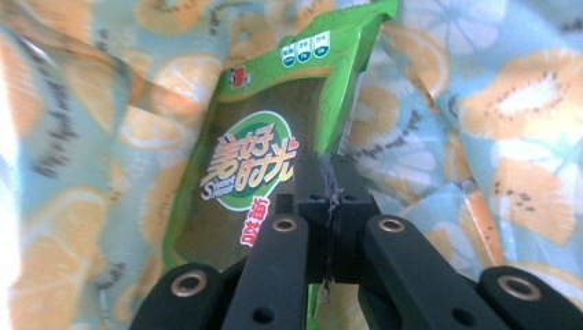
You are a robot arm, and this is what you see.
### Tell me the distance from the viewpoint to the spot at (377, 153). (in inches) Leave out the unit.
6.2

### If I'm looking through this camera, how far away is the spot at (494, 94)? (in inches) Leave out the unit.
5.0

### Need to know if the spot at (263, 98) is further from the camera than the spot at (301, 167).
Yes.

